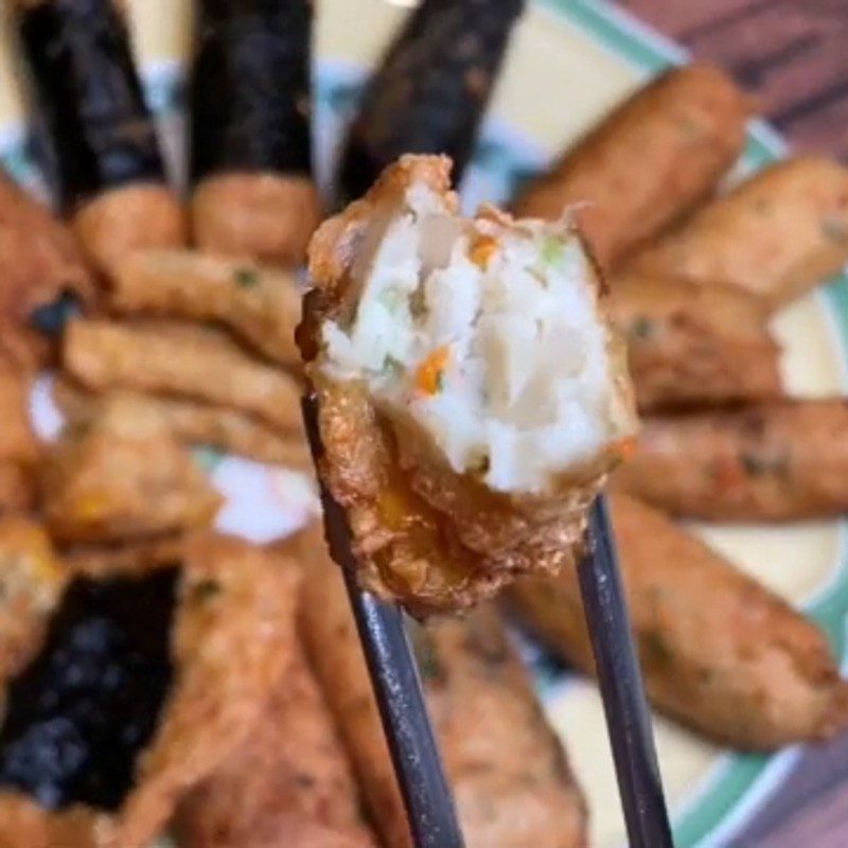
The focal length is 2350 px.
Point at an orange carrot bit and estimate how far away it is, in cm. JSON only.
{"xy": [431, 371], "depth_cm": 22.6}
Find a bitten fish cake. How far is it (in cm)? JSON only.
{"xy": [458, 388], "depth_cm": 22.6}
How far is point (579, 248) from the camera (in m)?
0.230
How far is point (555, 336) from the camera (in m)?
0.226
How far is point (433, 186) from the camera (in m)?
0.229
